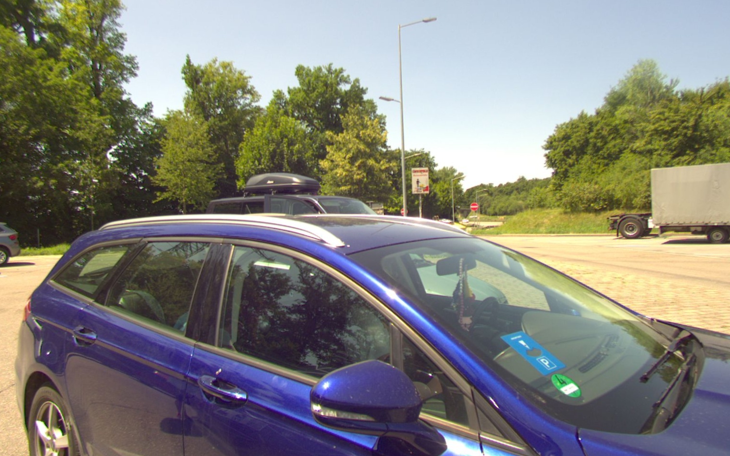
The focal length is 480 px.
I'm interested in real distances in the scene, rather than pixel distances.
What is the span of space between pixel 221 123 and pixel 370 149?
29360 millimetres

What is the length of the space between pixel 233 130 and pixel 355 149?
3221 cm

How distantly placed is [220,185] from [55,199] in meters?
19.9

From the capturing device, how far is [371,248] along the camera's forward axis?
2522 millimetres

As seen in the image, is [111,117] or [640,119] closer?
[111,117]

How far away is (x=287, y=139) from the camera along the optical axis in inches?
1384

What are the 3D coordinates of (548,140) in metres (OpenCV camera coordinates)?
(18.94, -8.90, 50.90)

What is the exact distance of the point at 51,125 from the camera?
25.4m

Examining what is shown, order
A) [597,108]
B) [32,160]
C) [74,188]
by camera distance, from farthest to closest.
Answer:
[597,108] → [32,160] → [74,188]

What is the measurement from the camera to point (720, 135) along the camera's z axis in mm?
37982

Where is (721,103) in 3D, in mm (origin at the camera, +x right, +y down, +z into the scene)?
(30093, -10340, 42576)

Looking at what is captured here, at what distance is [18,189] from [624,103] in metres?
51.8

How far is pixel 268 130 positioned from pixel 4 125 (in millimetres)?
16080

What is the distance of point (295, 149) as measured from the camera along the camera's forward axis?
34.4 meters

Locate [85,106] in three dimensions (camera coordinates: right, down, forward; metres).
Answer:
(-18.35, -7.74, 29.92)

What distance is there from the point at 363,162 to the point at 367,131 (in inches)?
68.7

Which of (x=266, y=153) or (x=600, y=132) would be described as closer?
(x=266, y=153)

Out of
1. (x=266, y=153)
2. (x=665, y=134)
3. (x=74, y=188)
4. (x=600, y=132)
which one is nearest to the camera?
(x=74, y=188)

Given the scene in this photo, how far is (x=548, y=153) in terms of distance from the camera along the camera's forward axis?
168 ft

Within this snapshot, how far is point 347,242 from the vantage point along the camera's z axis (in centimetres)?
256

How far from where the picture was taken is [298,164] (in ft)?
117

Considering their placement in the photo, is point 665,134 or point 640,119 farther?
point 640,119

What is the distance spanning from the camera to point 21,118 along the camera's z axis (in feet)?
86.6
